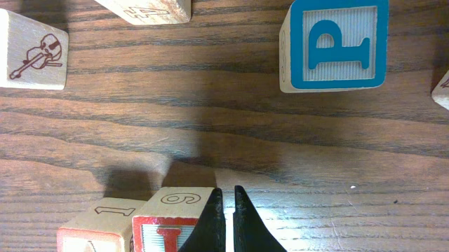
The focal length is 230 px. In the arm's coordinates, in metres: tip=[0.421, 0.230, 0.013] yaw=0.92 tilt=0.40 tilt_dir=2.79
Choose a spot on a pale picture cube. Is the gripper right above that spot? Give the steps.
Pale picture cube: pixel (35, 42)
Where the gripper would land: (227, 193)
Error right in the picture ~ -0.082 m
Error up in the picture ~ 0.071 m
Picture right, in the arm's axes = (cos(yaw), sin(yaw)) = (cos(0.92), sin(0.92)) = (0.606, 0.796)
Picture up, in the arm's axes = (-sin(yaw), cos(yaw)) = (-0.796, 0.606)
Move = error right * picture right + error up * picture up = -0.082 * (0.606, 0.796) + 0.071 * (-0.796, 0.606) = (-0.106, -0.022) m
New position = tip + move = (0.421, 0.230) + (-0.106, -0.022) = (0.315, 0.208) m
Length of the move = sqrt((-0.106)**2 + (-0.022)**2) = 0.108 m
Lined up (within 0.02 m)? 0.108 >= 0.02, so no
